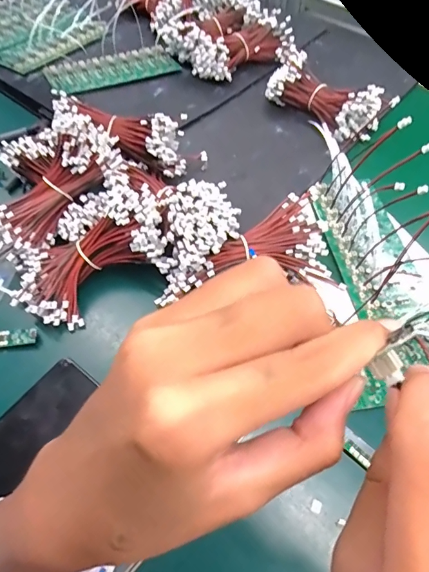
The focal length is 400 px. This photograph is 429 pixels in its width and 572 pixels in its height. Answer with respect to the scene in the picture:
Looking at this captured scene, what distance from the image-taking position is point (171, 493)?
10.3 centimetres

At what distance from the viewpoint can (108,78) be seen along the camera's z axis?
0.619 metres

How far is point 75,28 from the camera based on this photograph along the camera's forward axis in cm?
67.2

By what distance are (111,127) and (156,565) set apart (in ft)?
1.424

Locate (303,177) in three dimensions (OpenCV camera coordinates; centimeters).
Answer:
(11.5, -14.1, 52.4)

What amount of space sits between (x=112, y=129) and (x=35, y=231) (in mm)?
151

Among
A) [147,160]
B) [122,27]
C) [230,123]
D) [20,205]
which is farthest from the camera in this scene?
[122,27]

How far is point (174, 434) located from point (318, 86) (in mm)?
589

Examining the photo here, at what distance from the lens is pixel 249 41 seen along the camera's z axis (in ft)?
2.069

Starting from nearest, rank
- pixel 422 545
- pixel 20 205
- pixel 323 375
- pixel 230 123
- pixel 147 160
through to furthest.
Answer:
1. pixel 422 545
2. pixel 323 375
3. pixel 20 205
4. pixel 147 160
5. pixel 230 123

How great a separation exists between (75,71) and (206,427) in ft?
2.156

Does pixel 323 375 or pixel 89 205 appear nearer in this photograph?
pixel 323 375

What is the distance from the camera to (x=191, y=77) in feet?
2.073

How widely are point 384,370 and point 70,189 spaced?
0.401m

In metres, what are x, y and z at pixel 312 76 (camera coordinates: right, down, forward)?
(0.139, -0.298, 0.575)

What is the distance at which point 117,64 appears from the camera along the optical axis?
64.0cm

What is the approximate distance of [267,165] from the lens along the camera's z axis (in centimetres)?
54.1

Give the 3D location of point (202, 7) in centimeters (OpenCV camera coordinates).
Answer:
(-1.9, -45.0, 65.2)

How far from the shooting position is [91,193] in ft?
1.488

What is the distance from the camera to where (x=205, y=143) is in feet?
1.827

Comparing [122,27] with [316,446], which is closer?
[316,446]

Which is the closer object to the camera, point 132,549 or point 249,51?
point 132,549

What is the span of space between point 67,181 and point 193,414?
0.401 metres
